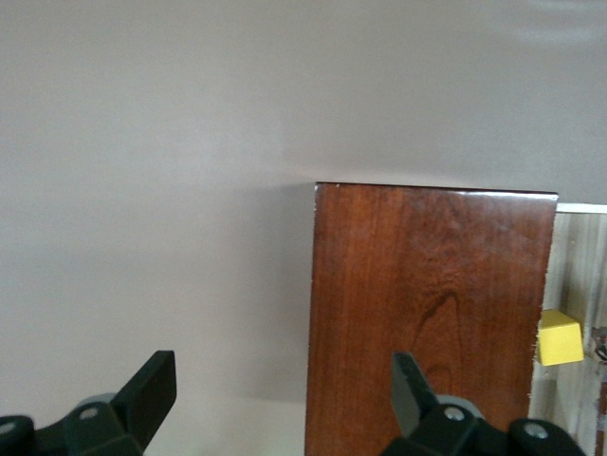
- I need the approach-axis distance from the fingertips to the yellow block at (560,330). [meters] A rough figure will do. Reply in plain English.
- The along-axis distance from the fingertips to the yellow block at (560,330) works out to 0.27 meters.
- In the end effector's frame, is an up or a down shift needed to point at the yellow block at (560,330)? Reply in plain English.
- In the gripper frame, the vertical direction toward the yellow block at (560,330) is down.
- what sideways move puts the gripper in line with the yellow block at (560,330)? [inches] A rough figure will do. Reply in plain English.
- The TCP must translate sideways to align with the yellow block at (560,330), by 12 inches to the right.
